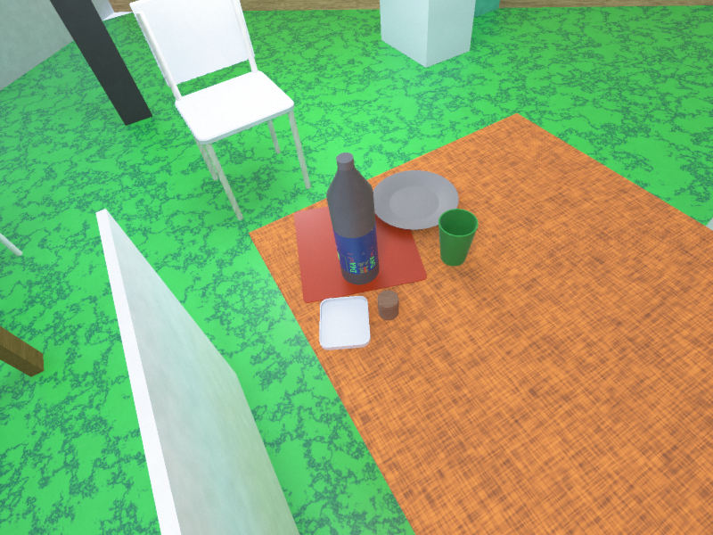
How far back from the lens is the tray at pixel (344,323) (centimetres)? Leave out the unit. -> 84.6
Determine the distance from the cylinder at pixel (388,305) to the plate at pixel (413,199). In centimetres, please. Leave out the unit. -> 36.7
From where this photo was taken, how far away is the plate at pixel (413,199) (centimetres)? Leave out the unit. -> 105.6
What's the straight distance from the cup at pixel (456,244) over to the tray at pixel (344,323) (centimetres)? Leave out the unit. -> 28.8
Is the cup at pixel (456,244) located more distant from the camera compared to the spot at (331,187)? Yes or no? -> Yes
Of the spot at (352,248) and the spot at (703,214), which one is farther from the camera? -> spot at (703,214)
